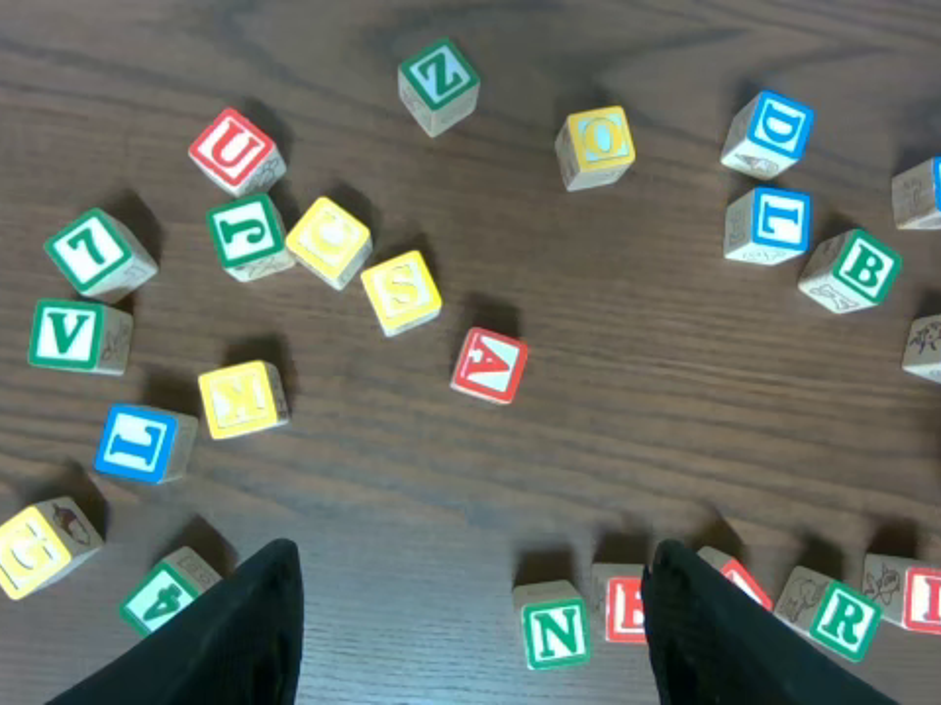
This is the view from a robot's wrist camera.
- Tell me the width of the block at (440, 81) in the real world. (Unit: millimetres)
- 36mm
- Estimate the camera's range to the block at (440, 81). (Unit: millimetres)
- 309mm
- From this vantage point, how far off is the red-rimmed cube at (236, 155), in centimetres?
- 30cm
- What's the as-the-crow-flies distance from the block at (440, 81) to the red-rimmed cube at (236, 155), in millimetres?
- 104mm
